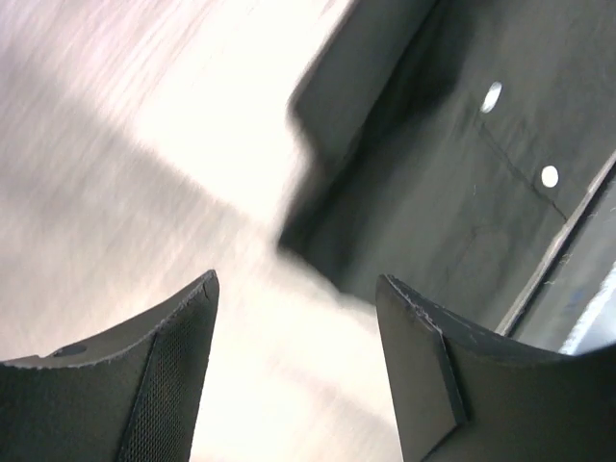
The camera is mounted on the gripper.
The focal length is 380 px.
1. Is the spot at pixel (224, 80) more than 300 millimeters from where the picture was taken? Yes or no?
No.
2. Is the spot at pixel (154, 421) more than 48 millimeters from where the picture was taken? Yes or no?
Yes.
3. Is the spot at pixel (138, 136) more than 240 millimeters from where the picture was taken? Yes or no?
No.
